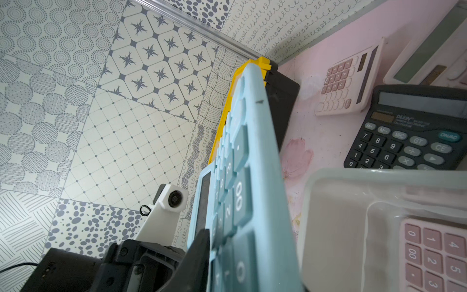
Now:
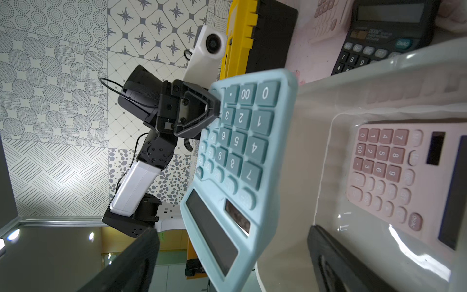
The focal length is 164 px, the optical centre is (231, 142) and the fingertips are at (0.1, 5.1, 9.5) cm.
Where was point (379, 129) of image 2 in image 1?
[439, 231]
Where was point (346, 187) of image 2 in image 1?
out of view
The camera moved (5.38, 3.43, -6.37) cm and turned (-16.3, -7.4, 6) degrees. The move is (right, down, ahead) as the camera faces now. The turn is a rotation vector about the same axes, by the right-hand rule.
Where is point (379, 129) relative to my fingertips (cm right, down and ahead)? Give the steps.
Match in image 1: (439, 231)
Lens distortion: small
With the camera's turn undone = (439, 231) rotated by (16.3, 7.4, -6) degrees = (486, 164)
Shift in x = 486 − 379 = 107 px
Pixels from centre = 486 − 231 = 255 px
Depth = (focal length × move right − pixels from centre × move ahead) ÷ shift = (164 × 5.38 − 255 × (-6.37)) ÷ 107 = (882.32 − (-1624.35)) ÷ 107 = 2506.67 ÷ 107 = 23.4 cm
Right of the camera = (x − centre x) × depth ÷ focal length = (379 − 231) × 23.4 ÷ 164 = 21.1 cm
Down from the camera = (y − centre y) × depth ÷ focal length = (129 − 142) × 23.4 ÷ 164 = -1.9 cm
Offset = (right, down, depth) − fingertips = (21.1, -1.9, 23.4) − (0.1, 5.1, 9.5) = (21.0, -7.0, 13.9) cm
Between the fingers? no
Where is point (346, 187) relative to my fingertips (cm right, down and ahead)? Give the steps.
Match in image 1: out of view, so can't triangulate
Depth by eye ≈ 27.4 cm
Right of the camera ≈ 19.4 cm
Down from the camera ≈ 6.9 cm
Offset = (right, down, depth) − fingertips = (19.4, 6.9, 27.4) − (0.1, 5.1, 9.5) = (19.3, 1.8, 17.9) cm
Between the fingers? no
